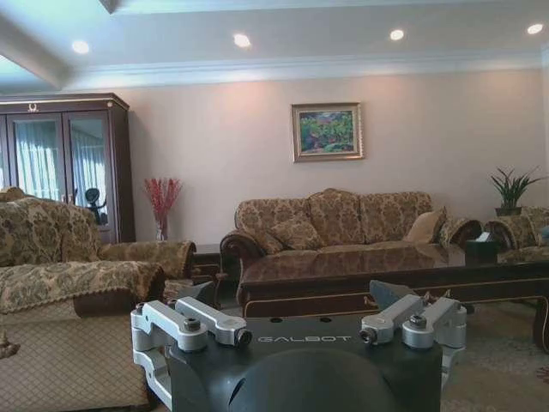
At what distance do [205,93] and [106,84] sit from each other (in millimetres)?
1073

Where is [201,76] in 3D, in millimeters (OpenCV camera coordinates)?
(-818, -1481, 3704)

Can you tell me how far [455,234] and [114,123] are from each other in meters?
3.320

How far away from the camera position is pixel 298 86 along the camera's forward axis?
147.98 inches

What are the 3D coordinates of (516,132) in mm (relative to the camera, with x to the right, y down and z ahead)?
(2795, -914, 3874)

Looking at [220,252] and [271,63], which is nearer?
[220,252]

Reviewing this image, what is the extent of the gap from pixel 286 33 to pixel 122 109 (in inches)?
72.28

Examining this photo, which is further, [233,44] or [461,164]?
[461,164]

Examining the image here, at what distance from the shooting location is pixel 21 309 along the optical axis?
4.157 ft

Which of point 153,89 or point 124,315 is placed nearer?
point 124,315

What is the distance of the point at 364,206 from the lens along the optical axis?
351.0 centimetres

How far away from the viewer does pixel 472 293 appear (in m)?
1.719

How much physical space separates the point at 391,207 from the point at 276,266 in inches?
74.69

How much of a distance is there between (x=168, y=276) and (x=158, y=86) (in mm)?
2439

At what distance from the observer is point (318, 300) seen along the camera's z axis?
5.512 ft

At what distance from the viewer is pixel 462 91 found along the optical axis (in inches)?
151.43

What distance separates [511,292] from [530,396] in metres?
0.505

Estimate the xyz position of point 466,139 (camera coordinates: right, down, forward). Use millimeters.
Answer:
(2187, -826, 3846)

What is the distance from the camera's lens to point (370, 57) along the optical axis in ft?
12.376

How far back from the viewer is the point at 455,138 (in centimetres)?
384.0

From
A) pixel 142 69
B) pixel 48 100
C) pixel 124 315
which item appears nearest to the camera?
pixel 124 315

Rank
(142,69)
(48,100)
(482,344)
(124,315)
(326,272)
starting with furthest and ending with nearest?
(142,69), (48,100), (482,344), (326,272), (124,315)

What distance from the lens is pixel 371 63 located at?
12.440ft
